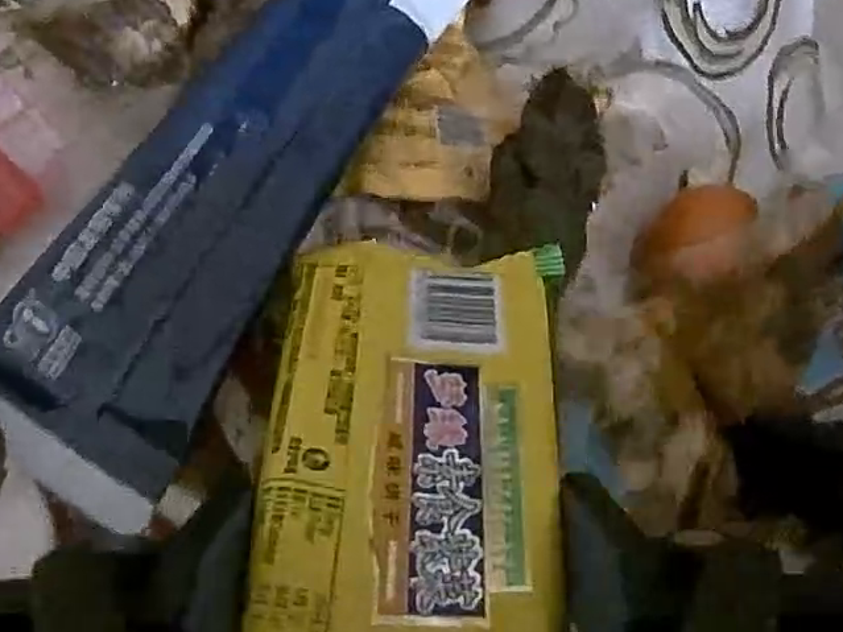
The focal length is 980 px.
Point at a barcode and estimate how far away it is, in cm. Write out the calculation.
Position in the image: (453, 308)
Edge pixels: (411, 310), (499, 314)
Size in pixels = √((499 − 411)² + (314 − 310)²) = 88 px
Real size ≈ 1.6 cm
Depth = focal length × real size ÷ size in pixels = 980 × 1.6 ÷ 88 = 17.8 cm
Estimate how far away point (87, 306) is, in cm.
17.3
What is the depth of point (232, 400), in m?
0.18
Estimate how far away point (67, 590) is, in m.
0.09
